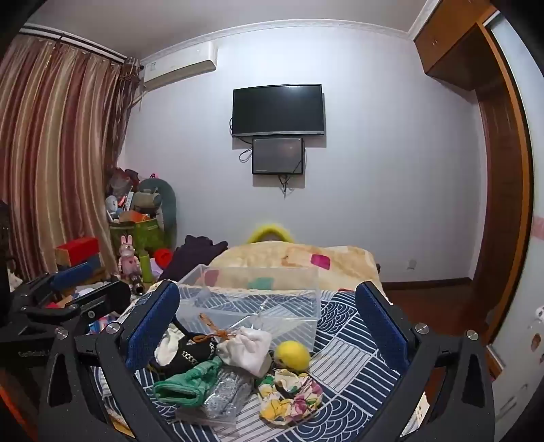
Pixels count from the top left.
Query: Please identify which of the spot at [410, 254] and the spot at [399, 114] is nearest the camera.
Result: Pretty sure it's the spot at [399, 114].
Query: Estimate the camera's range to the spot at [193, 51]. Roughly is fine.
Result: The camera is 1.4 m from the spot at [193, 51].
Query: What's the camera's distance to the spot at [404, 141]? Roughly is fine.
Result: Its depth is about 1.3 m.
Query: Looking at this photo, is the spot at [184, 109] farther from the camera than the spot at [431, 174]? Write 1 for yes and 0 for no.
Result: 1
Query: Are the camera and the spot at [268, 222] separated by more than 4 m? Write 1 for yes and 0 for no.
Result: 0
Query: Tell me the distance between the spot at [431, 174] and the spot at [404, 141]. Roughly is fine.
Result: Roughly 0.4 m.
